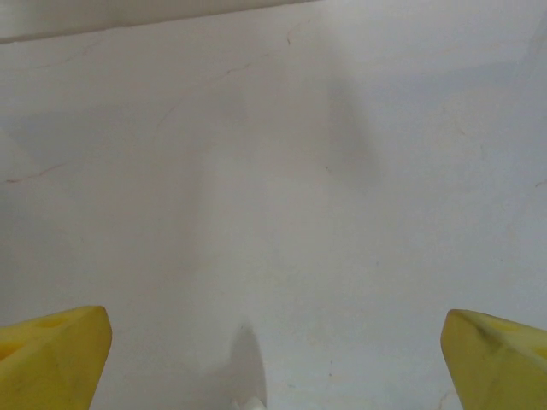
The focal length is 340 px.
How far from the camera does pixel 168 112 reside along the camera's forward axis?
0.27 meters

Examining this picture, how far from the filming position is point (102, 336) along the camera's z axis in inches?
3.65

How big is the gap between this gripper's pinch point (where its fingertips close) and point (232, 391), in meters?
0.07

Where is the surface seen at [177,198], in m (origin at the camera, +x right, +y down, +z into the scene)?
(-0.059, -0.004, 0.210)

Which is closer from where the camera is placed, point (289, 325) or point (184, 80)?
point (289, 325)

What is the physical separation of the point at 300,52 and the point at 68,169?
0.694ft

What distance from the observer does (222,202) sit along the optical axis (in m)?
0.20

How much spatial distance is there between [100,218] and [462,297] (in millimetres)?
204

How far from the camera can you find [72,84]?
317 millimetres

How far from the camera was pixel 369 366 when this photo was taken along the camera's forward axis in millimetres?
138

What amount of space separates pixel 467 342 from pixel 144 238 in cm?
16.6

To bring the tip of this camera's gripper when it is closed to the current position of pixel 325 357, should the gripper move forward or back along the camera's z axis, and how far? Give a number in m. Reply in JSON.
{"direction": "forward", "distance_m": 0.049}

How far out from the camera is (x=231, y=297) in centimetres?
16.5

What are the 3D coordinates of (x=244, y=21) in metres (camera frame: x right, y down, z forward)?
(-0.029, -0.192, 0.350)

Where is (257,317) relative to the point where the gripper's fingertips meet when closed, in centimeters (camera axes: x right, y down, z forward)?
(-0.8, 1.9, 6.3)

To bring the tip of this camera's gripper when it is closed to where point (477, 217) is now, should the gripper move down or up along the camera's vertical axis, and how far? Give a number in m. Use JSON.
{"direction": "up", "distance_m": 0.027}

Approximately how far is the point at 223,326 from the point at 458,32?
0.30 metres

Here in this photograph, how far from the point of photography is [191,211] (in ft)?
0.66

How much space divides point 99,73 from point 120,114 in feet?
0.27

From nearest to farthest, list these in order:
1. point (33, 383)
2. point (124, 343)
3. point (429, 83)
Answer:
point (33, 383)
point (124, 343)
point (429, 83)

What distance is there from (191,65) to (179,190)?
0.505 ft

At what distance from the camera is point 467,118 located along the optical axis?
21.8 cm

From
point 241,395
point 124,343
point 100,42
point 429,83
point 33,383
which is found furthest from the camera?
point 100,42

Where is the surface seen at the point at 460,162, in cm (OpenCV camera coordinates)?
(11.1, -2.5, 19.6)

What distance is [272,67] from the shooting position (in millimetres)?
286

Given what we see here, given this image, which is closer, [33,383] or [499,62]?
[33,383]

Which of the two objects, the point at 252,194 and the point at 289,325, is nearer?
the point at 289,325
